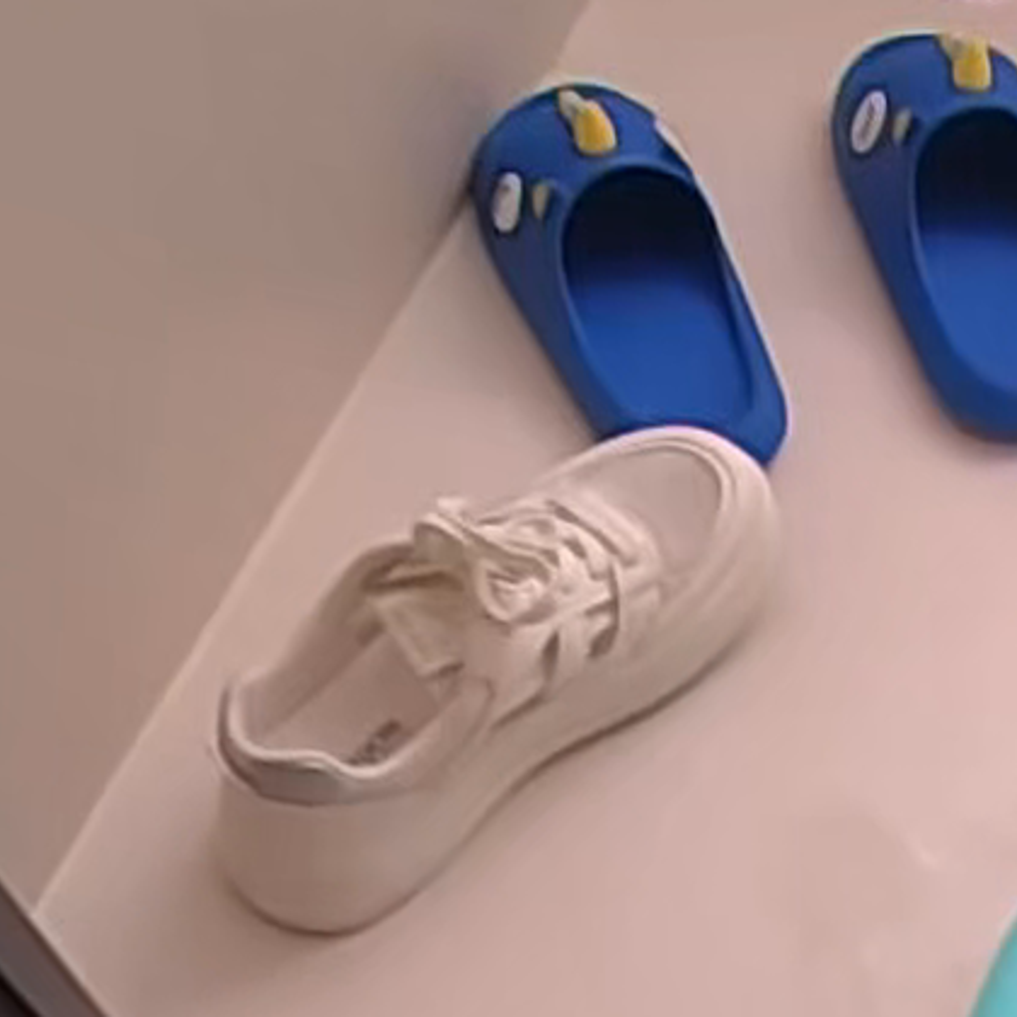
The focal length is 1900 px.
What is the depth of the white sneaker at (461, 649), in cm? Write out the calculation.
Edge pixels: (219, 870), (756, 461)
Physical size across the view ≈ 25.6 cm
Size in the image = √((756 - 219)² + (870 - 461)²) = 675 px
Distance from the camera = focal length × physical size / size in the image = 1900 × 25.6 / 675 = 72.1 cm
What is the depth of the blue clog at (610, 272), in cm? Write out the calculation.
Edge pixels: (559, 85), (763, 464)
Physical size across the view ≈ 19.5 cm
Size in the image = √((763 - 559)² + (464 - 85)²) = 430 px
Distance from the camera = focal length × physical size / size in the image = 1900 × 19.5 / 430 = 86.2 cm
